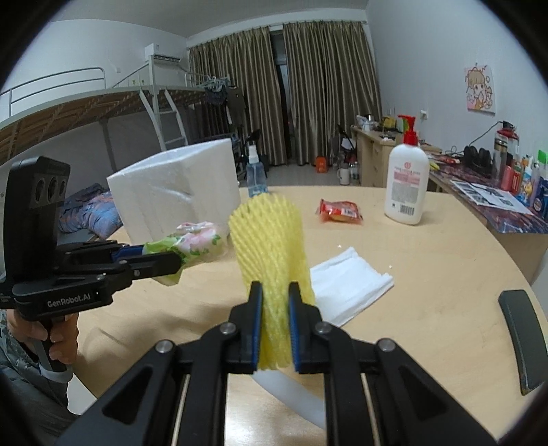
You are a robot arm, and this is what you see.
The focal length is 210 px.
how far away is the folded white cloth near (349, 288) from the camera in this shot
Around 22.8 centimeters.
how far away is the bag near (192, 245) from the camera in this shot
Around 15.4 centimeters.
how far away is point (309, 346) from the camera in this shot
Around 7.0 centimeters.
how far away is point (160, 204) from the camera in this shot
Around 26.2 centimeters.
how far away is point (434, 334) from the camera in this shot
Around 15.4 centimeters.
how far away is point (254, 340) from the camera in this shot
Around 7.2 centimeters.
